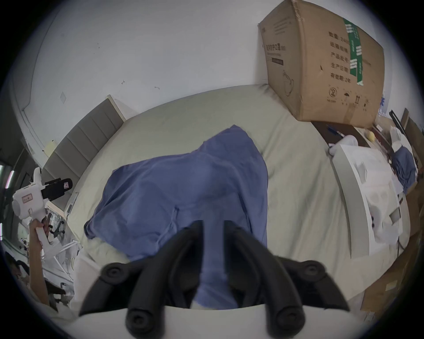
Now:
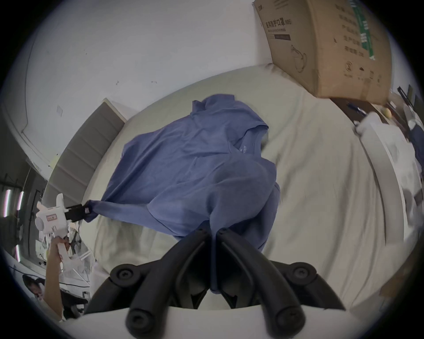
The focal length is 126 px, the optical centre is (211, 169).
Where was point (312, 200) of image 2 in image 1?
[271, 207]
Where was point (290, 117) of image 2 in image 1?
[268, 138]
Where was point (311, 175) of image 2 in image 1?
[274, 187]
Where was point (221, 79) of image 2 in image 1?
[217, 95]
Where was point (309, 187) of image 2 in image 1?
[270, 197]
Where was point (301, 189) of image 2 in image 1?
[263, 198]
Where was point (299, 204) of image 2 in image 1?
[259, 209]
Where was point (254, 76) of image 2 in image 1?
[247, 96]
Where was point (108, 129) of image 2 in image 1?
[107, 126]
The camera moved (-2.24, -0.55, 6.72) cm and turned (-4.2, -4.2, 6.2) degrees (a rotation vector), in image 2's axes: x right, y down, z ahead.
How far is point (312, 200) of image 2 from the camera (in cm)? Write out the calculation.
In image 1: (271, 207)
Lens distortion: too large to triangulate
Estimated depth: about 16.9 cm
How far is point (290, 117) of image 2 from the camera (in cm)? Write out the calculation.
In image 1: (268, 138)
Lens distortion: too large to triangulate
Estimated depth: about 28.3 cm
